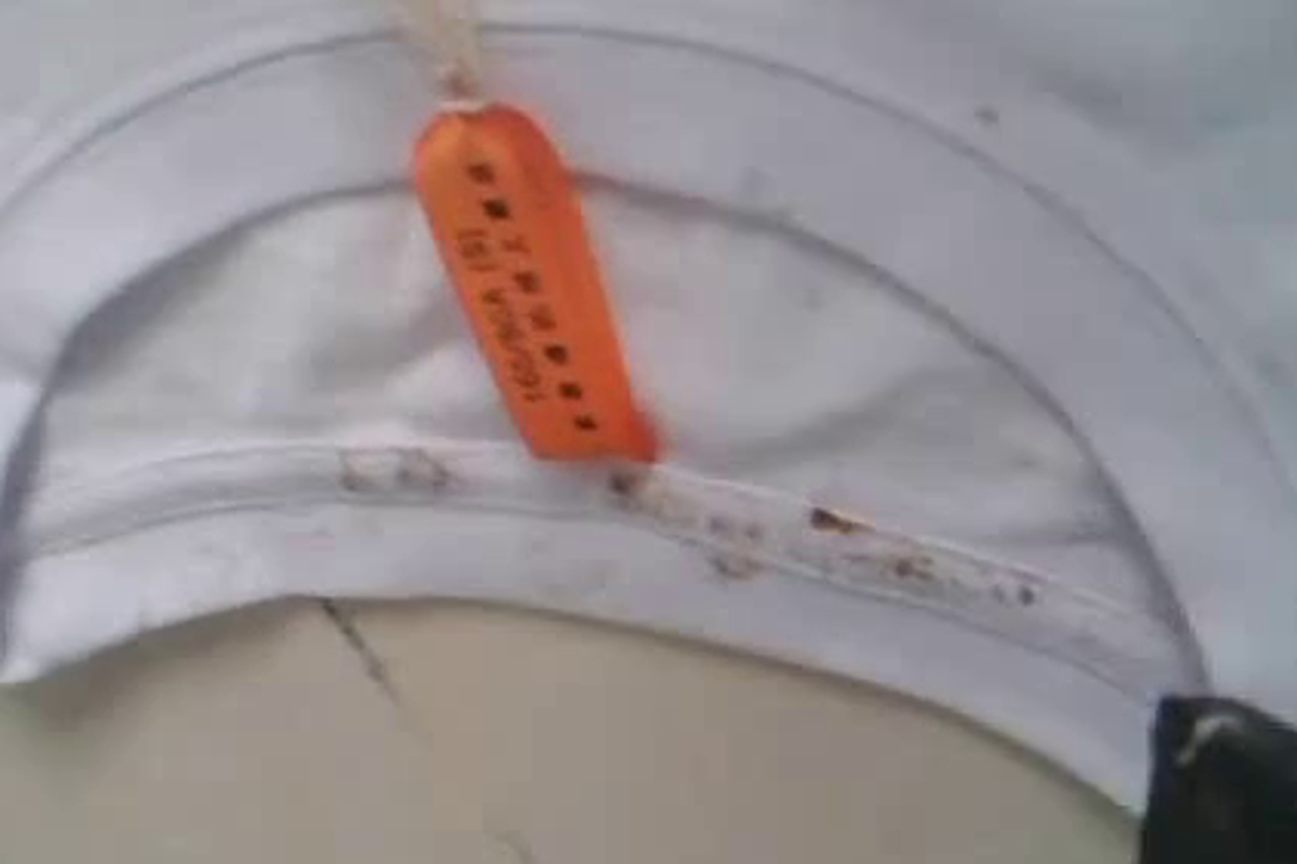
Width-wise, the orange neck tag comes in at 1.7 centimeters.
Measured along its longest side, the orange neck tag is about 4.7 centimeters.
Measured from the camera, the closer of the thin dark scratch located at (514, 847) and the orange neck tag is the orange neck tag.
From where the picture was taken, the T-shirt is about 17.1 centimeters away.
